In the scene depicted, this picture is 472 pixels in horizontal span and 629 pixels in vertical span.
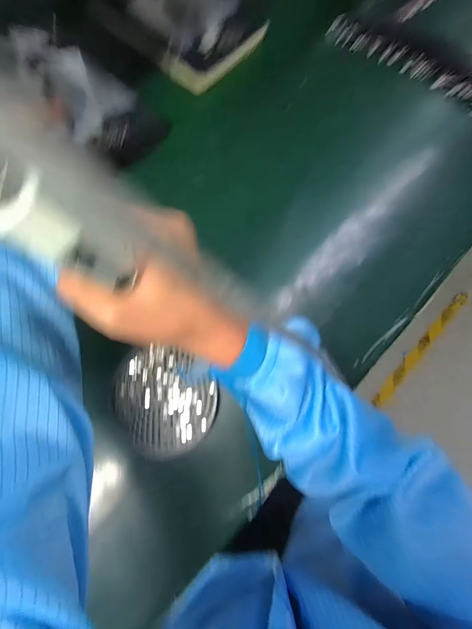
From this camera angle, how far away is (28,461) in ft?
0.480

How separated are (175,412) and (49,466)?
0.176m

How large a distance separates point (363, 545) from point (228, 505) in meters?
0.153

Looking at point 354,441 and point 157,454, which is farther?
point 157,454

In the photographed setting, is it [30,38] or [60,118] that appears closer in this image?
[60,118]

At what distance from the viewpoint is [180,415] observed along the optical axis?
0.325 metres

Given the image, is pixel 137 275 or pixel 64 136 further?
pixel 64 136

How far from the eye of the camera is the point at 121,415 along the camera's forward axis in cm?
32.2

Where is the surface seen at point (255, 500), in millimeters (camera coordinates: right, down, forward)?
(21, 197, 315)

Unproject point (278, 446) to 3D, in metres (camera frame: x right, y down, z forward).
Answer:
(0.036, 0.111, 0.249)

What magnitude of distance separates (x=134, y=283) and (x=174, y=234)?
44mm

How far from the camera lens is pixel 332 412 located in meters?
0.238

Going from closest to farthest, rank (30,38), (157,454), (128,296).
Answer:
(128,296) < (157,454) < (30,38)

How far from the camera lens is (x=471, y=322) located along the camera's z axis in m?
1.202

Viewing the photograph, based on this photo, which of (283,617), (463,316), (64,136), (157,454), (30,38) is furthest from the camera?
(463,316)

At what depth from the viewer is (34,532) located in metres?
0.141

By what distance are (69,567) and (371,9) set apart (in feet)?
2.465

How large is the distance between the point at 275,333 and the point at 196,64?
0.435 m

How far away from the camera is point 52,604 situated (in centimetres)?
13.9

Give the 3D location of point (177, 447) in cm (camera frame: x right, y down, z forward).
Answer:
(-6.3, 14.1, 31.7)

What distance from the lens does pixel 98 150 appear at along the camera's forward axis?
368 millimetres

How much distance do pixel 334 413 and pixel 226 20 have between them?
1.797ft

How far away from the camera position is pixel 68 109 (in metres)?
0.375
